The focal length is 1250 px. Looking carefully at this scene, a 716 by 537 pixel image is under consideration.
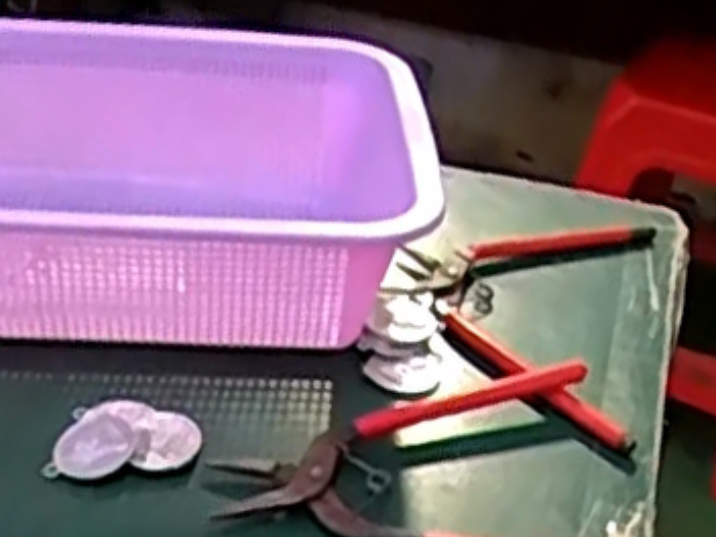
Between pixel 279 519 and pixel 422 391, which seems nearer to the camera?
pixel 279 519

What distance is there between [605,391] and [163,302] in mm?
178

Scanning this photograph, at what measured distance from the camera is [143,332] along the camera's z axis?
1.601 ft

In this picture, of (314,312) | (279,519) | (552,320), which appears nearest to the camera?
(279,519)

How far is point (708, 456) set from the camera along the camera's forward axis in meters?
1.607

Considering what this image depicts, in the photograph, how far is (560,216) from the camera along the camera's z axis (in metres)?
0.651

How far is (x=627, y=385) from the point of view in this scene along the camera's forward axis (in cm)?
50.1

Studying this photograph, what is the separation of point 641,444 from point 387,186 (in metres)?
0.138

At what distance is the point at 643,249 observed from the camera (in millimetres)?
603

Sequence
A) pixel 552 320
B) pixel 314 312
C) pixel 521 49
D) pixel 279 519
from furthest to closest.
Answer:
pixel 521 49 > pixel 552 320 > pixel 314 312 > pixel 279 519

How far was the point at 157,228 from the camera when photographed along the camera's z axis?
0.438 meters

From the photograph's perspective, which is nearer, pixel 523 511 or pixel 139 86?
pixel 523 511

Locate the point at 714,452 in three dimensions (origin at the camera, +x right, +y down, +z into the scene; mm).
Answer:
(455, 235, 1604)

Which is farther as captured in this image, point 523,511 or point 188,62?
point 188,62

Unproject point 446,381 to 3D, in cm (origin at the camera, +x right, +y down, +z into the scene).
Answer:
(3.5, 4.5, 49.4)

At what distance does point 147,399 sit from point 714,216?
179.7 cm

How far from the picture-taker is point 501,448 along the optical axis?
0.466 metres

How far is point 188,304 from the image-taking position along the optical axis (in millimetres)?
477

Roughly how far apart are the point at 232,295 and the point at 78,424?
0.074 m

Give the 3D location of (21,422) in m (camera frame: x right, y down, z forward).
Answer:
(-0.122, 0.056, 0.451)

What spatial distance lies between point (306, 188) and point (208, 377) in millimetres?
157

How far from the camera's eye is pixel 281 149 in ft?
1.983

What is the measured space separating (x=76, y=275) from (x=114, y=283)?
15mm
